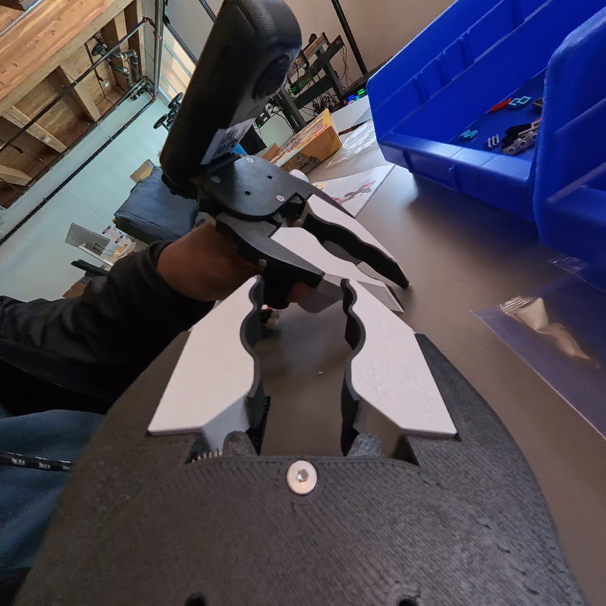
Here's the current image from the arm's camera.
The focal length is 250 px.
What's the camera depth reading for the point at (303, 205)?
I'd say 19.8 centimeters.
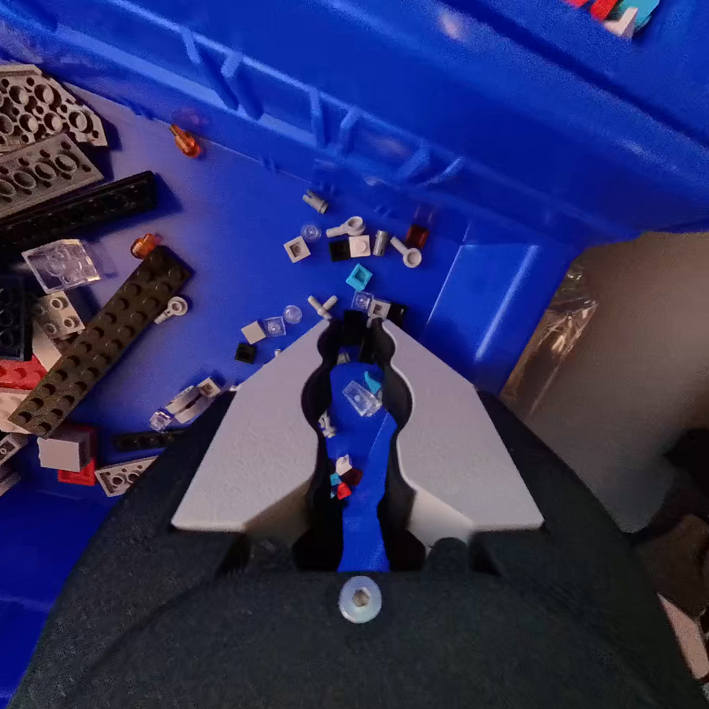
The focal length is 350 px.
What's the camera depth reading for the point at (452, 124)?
I'd say 6.3 centimeters.
